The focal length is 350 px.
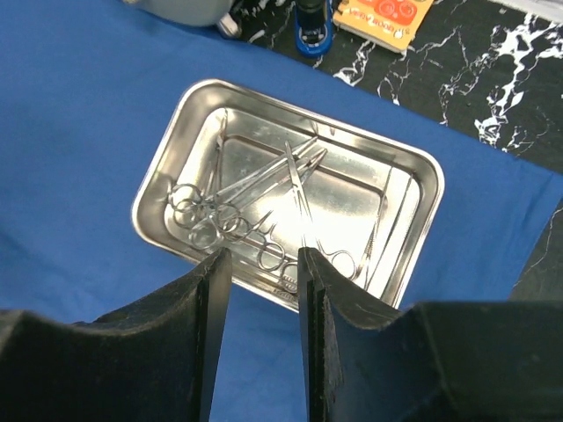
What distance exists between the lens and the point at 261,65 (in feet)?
1.141

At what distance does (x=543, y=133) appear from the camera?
0.309 metres

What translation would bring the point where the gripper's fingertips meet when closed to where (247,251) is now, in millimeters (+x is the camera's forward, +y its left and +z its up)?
(180, 25, -18)

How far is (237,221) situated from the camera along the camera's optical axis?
1.093 ft

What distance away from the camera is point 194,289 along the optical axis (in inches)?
3.65

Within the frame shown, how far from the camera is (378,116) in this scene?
325 millimetres

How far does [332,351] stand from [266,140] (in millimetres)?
290

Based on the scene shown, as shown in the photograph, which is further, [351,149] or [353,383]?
[351,149]

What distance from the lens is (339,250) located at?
1.041ft

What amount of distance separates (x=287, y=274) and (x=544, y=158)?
25.3 cm

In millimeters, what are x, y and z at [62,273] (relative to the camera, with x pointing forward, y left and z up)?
(351, 225, -61)

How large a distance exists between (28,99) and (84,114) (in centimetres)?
7.5

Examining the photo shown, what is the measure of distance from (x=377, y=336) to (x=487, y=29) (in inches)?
15.39

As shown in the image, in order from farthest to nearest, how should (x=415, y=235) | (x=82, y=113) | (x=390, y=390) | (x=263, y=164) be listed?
(x=82, y=113) > (x=263, y=164) > (x=415, y=235) > (x=390, y=390)

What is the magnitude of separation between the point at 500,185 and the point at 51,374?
0.343m

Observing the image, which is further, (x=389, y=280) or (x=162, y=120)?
(x=162, y=120)

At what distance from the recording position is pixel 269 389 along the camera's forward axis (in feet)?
1.005

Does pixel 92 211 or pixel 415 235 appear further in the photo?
pixel 92 211

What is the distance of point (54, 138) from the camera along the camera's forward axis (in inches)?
14.76

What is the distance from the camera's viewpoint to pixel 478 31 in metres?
0.330

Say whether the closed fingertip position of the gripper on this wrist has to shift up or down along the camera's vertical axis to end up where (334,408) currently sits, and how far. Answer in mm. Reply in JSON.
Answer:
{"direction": "down", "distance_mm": 26}

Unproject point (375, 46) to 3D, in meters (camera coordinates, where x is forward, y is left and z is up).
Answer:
(0.343, -0.093, 0.168)

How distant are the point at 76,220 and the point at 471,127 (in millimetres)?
402

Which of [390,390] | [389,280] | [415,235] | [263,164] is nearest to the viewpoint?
[390,390]

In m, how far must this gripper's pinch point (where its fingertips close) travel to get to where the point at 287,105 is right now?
0.186

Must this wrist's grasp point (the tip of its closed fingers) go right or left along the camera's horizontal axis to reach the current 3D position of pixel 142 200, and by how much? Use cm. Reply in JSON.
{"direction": "left", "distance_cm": 11.7}

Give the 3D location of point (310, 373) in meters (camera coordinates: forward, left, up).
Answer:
(0.110, -0.009, -0.051)
